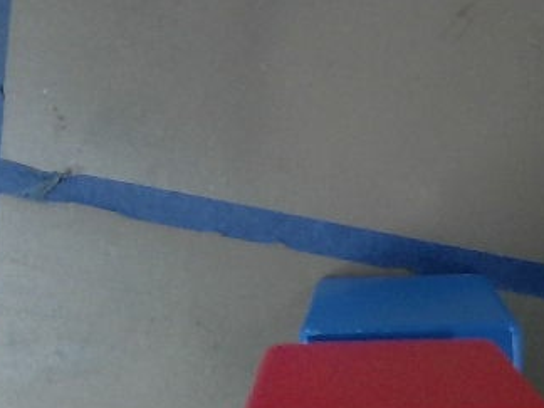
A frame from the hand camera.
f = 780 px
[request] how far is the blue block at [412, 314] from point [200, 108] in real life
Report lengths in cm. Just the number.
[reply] 8.3
